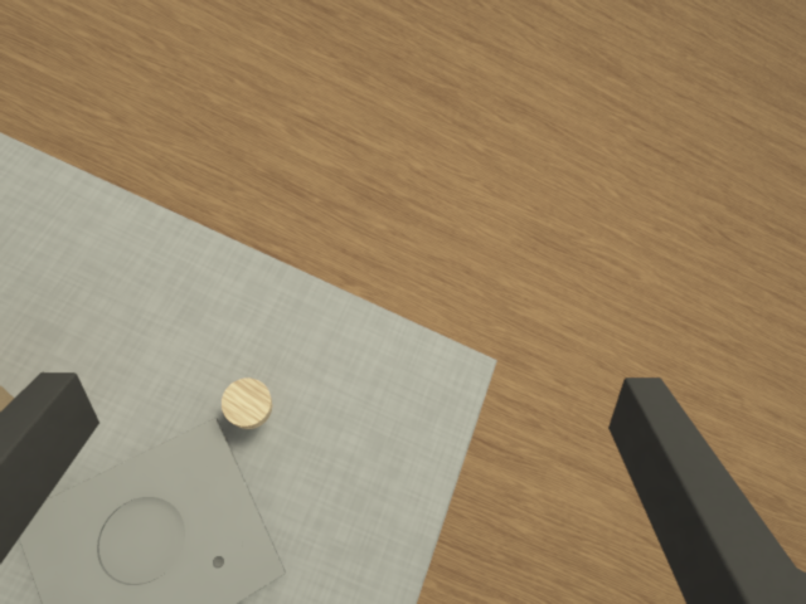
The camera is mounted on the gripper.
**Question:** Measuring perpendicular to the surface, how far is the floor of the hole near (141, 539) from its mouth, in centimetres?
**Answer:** 0.4

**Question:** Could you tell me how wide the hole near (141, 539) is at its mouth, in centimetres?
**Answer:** 5.4

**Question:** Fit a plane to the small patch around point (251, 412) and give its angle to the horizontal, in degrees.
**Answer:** 0

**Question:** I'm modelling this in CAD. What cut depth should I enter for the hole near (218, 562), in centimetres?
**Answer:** 0.7

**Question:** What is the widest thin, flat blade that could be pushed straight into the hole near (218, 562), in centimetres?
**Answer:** 0.8

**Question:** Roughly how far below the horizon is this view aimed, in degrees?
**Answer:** 68

